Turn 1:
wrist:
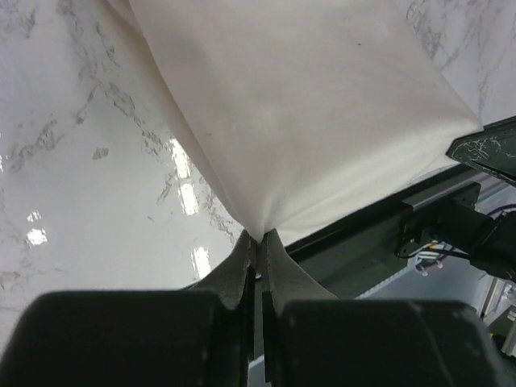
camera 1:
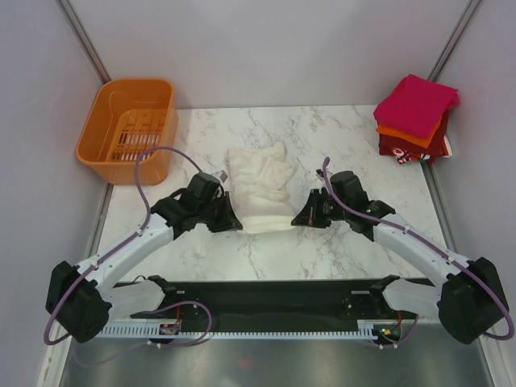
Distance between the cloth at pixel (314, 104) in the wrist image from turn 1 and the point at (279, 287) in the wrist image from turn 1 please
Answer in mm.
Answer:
105
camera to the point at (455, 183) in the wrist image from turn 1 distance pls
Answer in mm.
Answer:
482
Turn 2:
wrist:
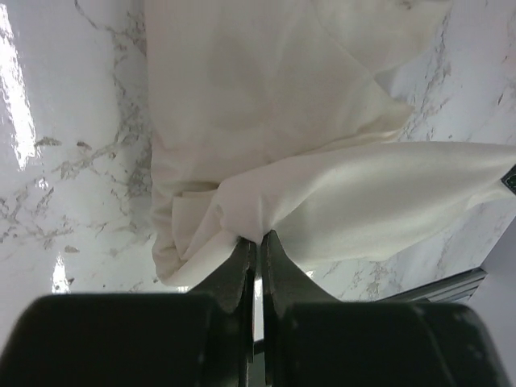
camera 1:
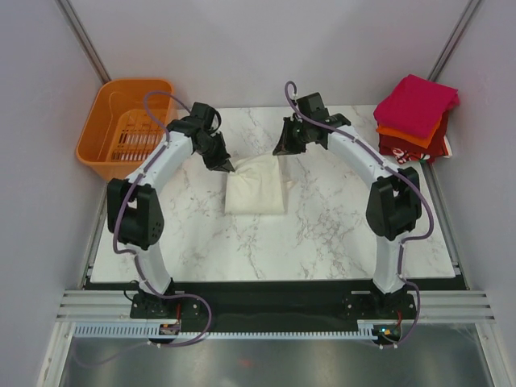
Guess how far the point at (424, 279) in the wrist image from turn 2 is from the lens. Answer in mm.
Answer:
596
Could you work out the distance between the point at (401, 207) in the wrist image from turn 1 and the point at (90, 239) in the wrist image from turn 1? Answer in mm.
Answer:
382
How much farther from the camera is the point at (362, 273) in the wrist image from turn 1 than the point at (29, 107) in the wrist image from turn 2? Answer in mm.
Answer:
253
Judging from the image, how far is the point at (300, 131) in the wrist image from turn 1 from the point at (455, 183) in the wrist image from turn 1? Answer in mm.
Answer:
437
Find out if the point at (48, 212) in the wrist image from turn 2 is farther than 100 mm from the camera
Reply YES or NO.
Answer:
YES
